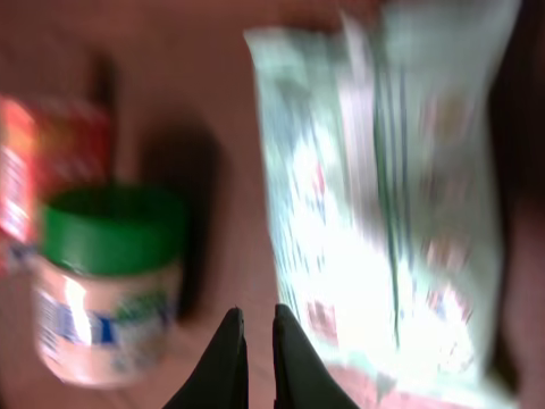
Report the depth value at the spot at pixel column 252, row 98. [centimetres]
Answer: ~16.3 centimetres
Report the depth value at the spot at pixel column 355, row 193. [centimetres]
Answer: ~11.8 centimetres
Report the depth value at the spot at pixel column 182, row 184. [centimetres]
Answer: ~19.3 centimetres
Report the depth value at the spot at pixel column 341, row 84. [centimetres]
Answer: ~11.3 centimetres
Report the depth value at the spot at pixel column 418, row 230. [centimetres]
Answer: ~11.4 centimetres
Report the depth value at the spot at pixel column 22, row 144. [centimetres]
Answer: ~17.9 centimetres
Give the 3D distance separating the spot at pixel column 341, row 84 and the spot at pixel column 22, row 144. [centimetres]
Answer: ~16.2 centimetres
